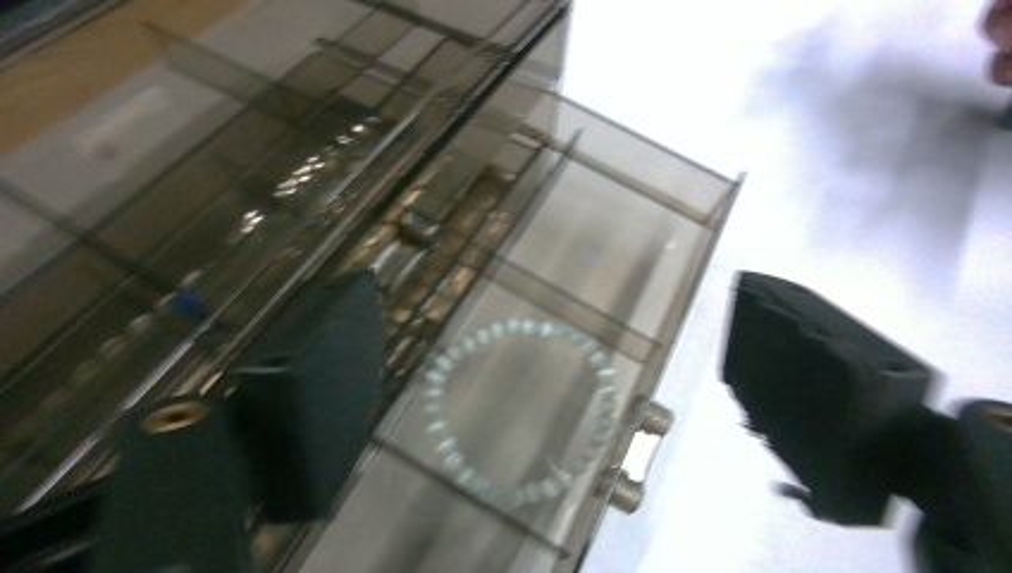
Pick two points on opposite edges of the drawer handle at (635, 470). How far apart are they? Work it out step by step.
Real size ≈ 3.3 cm
Edges: (622, 508), (660, 406)
Apparent size = √((660 - 622)² + (508 - 406)²) = 109 px
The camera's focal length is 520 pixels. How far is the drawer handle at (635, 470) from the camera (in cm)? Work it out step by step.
Distance = focal length × real size / apparent size = 520 × 3.3 / 109 = 15.7 cm
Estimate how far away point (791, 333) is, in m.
0.079
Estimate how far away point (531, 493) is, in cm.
19.2
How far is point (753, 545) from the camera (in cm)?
18.7
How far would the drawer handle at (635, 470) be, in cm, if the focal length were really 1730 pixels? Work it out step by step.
Distance = focal length × real size / apparent size = 1730 × 3.3 / 109 = 52.4 cm
